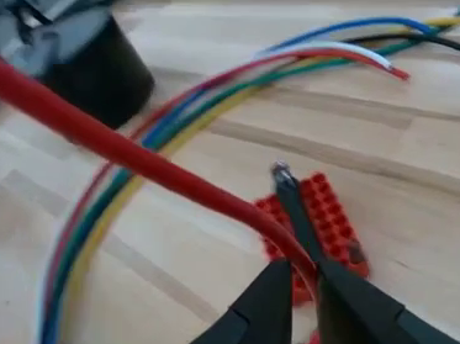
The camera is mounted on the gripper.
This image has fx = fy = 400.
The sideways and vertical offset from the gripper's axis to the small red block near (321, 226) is 16 mm to the right and 28 mm down.
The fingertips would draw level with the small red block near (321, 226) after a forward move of 95 mm.
